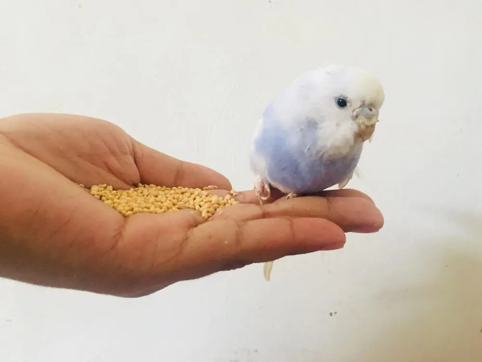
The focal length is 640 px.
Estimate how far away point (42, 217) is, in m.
0.272
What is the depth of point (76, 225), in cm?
27.8
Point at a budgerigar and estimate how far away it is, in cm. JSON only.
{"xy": [314, 133], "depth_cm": 29.7}
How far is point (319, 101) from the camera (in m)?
0.294
